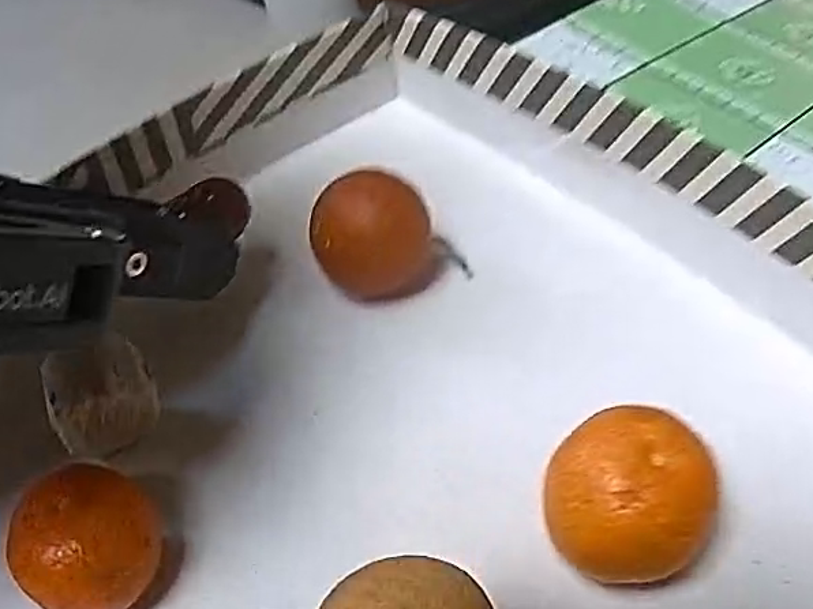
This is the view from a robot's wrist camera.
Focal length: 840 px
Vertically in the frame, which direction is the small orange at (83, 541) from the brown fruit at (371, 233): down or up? down
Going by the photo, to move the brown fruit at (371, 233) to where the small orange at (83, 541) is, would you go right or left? left
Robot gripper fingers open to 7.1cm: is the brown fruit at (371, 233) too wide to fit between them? no
